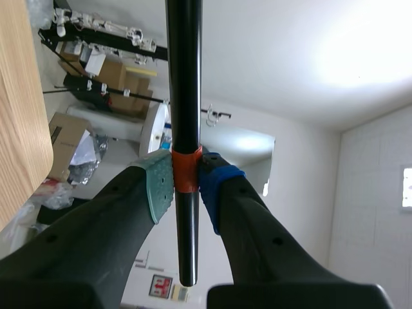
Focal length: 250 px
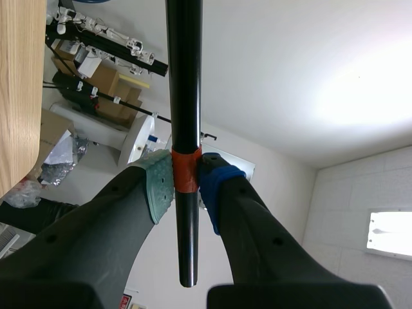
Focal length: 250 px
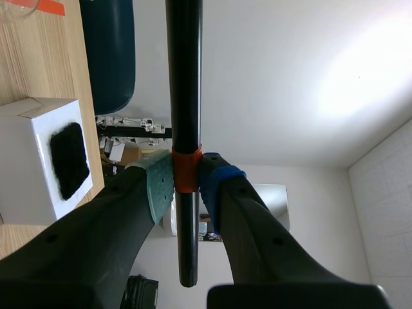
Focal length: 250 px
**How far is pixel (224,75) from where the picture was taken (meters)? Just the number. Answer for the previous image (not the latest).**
1.79

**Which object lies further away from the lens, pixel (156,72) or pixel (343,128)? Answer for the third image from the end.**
pixel (343,128)

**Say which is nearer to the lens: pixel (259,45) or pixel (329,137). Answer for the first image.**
pixel (259,45)

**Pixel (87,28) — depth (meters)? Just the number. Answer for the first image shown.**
1.53

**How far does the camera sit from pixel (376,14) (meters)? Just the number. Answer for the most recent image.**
1.27

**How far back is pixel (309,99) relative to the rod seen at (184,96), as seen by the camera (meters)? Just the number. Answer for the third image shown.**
1.72

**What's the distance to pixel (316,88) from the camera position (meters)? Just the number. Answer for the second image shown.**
1.63

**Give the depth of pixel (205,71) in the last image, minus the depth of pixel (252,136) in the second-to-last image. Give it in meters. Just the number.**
-0.89

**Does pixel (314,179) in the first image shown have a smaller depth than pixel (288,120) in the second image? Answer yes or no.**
no

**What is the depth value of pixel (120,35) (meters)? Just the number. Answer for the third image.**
0.62

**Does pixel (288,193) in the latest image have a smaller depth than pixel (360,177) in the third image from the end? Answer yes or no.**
no

